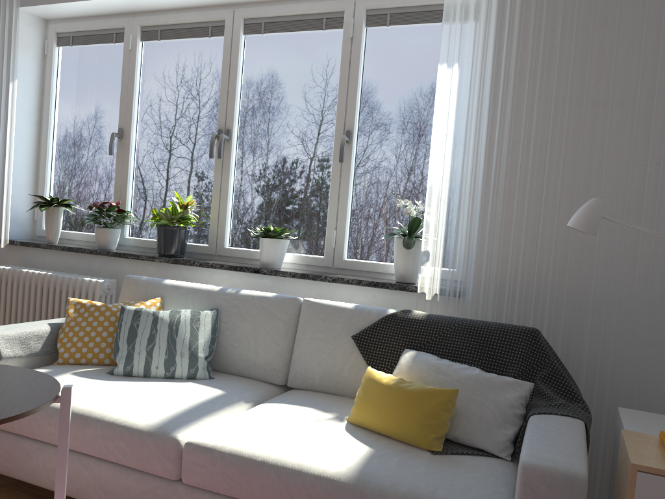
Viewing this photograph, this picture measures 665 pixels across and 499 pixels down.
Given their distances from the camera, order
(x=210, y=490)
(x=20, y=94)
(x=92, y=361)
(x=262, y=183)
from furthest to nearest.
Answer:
(x=20, y=94), (x=262, y=183), (x=92, y=361), (x=210, y=490)

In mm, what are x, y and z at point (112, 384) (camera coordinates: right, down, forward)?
(-891, 507, 2327)

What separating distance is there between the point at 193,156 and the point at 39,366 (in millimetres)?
1529

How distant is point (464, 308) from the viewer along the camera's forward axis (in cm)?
259

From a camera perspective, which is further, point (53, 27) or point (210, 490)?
point (53, 27)

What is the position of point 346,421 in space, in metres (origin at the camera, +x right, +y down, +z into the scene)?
(0.05, 0.59, 2.10)

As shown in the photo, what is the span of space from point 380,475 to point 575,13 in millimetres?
2001

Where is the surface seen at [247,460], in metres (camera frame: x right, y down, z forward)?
(-0.27, 0.63, 1.81)

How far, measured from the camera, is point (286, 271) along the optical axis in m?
2.99

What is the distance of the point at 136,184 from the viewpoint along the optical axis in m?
3.71

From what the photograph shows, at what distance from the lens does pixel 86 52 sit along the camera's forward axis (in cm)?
387

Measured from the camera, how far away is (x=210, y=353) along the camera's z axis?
2.58 metres

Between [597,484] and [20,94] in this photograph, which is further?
[20,94]

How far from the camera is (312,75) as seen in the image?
3.24 metres

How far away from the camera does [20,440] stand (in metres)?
2.19

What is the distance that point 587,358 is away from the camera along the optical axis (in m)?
2.42

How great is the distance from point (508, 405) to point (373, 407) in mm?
466

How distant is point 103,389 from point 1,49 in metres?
2.63

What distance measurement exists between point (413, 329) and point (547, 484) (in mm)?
991

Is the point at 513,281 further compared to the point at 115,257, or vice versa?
the point at 115,257

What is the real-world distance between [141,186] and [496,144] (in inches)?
89.2

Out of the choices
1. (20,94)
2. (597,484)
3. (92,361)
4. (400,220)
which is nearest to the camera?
(597,484)

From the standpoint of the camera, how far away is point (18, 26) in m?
3.66
